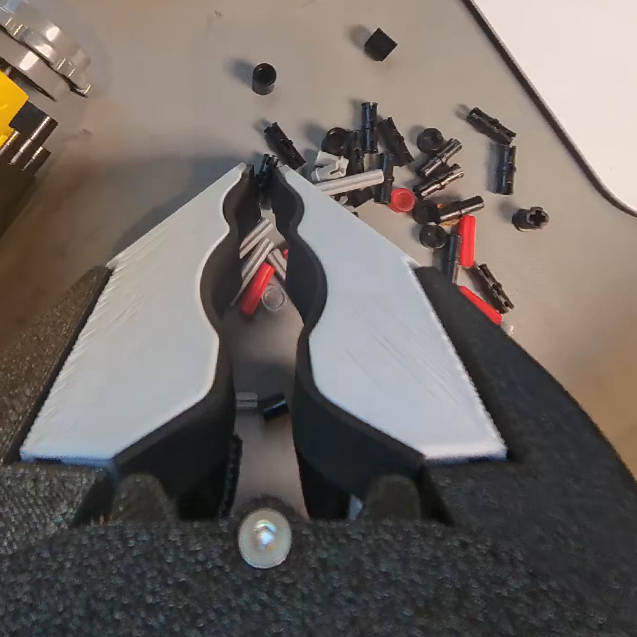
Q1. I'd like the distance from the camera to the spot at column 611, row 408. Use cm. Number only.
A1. 17.5

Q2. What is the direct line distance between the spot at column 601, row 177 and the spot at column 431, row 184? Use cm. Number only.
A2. 5.7

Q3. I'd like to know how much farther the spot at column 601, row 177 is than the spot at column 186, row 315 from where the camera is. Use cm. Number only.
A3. 8.0

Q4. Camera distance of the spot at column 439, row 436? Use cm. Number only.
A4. 7.2

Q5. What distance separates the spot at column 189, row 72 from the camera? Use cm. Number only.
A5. 14.1

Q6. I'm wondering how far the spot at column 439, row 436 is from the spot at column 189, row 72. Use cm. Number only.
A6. 12.9

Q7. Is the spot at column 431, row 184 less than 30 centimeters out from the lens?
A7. Yes

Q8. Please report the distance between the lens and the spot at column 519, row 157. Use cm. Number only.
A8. 16.2

